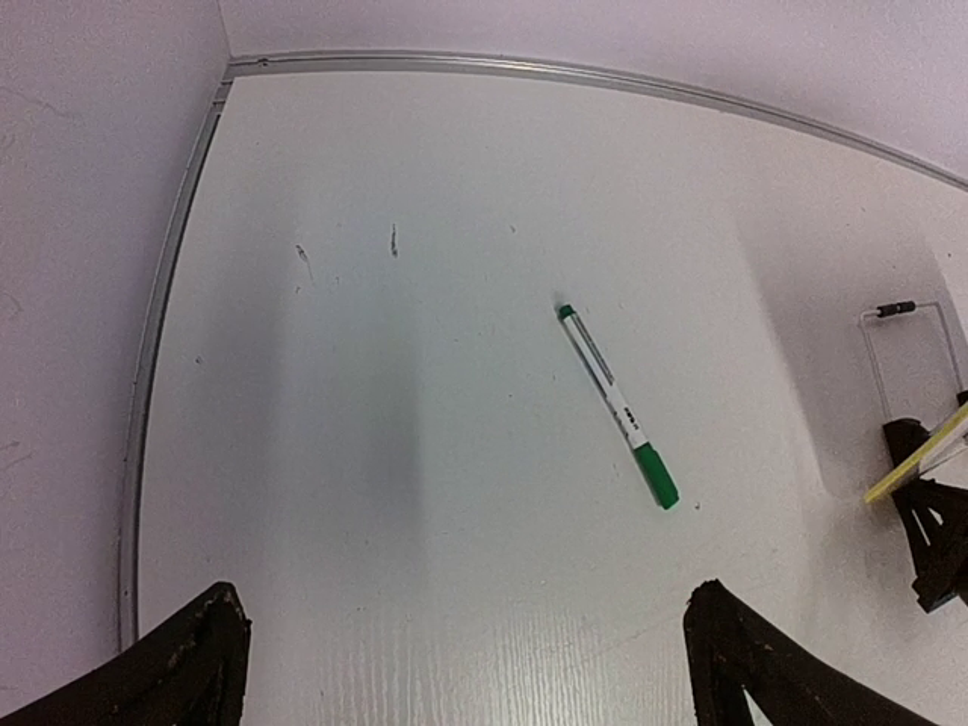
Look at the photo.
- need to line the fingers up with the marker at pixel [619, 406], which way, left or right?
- Right.
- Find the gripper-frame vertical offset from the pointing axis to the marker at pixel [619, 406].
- 7.6 cm down.
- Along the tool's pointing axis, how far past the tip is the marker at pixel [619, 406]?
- 20.4 cm.
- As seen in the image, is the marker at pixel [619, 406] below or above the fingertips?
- Above.
